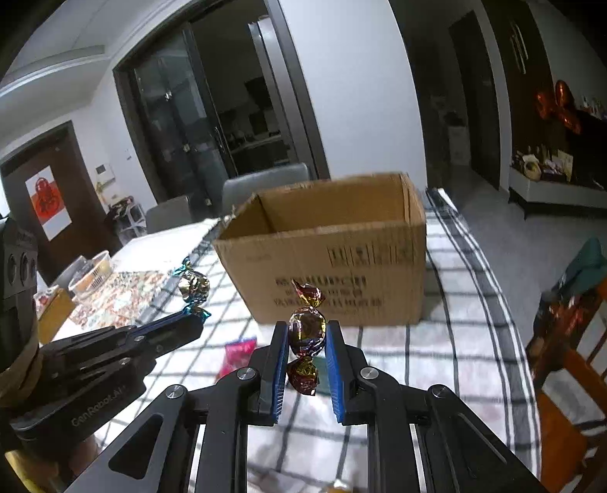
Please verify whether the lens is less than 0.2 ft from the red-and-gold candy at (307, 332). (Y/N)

N

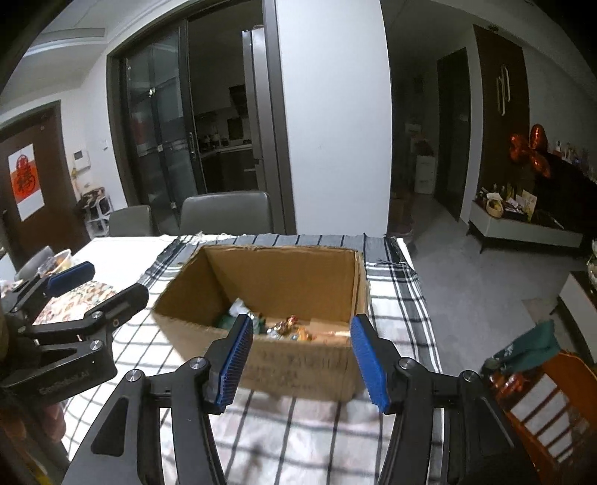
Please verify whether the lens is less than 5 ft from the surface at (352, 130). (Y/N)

Y

